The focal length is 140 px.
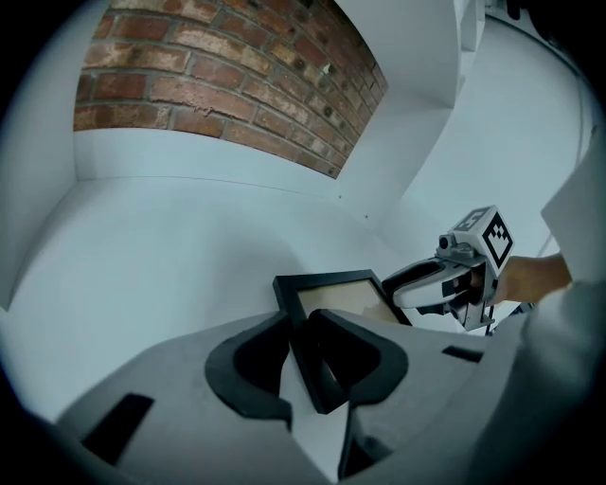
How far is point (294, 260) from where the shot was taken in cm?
18.9

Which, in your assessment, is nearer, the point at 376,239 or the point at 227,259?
the point at 227,259

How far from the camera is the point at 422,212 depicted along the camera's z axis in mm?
366

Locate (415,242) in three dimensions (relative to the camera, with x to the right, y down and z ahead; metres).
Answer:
(0.355, 0.003, 0.394)

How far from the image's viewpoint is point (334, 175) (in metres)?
0.655

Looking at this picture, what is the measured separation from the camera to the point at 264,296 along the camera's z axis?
12.9cm

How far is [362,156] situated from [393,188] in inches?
6.52

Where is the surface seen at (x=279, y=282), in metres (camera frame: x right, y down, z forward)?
(-0.023, 0.039, 0.129)

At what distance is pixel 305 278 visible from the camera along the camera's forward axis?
0.140 meters

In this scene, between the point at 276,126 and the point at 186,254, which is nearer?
the point at 186,254

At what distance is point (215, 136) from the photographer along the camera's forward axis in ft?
0.856

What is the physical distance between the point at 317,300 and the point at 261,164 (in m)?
0.318

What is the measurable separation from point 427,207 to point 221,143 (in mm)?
562

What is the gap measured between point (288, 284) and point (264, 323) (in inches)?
2.25

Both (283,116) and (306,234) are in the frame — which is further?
(283,116)

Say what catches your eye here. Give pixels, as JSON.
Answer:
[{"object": "brick wall", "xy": [219, 86]}]

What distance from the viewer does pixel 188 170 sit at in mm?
209

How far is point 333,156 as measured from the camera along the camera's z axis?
1.841 ft
